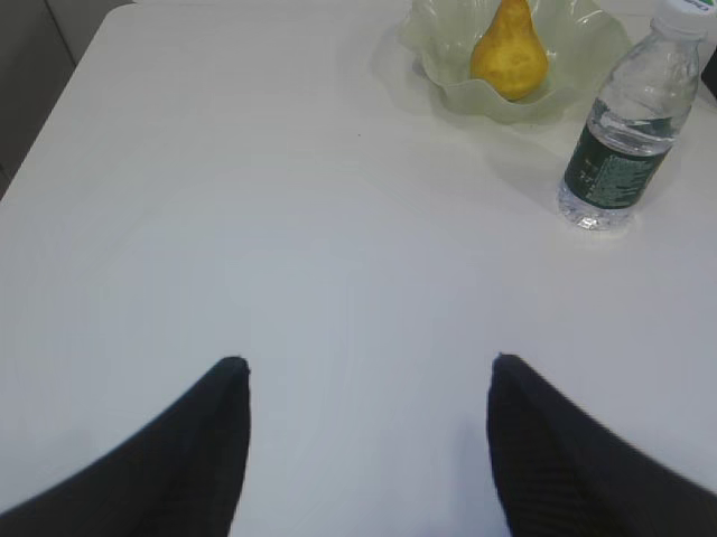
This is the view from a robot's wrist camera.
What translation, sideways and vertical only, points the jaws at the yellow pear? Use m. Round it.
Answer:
right by 0.13m, up by 0.05m
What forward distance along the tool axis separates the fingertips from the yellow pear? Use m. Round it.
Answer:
0.43m
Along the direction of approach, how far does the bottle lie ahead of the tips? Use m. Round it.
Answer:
0.27m
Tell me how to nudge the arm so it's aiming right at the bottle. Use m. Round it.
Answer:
right by 0.18m, up by 0.03m
